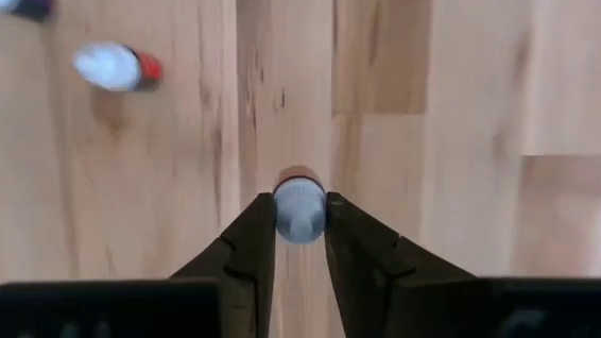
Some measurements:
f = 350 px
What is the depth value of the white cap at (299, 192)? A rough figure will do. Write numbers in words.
ten centimetres
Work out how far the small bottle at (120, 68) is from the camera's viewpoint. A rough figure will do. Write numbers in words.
thirteen centimetres
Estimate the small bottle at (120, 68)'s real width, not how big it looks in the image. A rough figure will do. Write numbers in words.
two centimetres
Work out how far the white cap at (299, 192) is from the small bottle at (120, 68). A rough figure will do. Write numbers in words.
nine centimetres
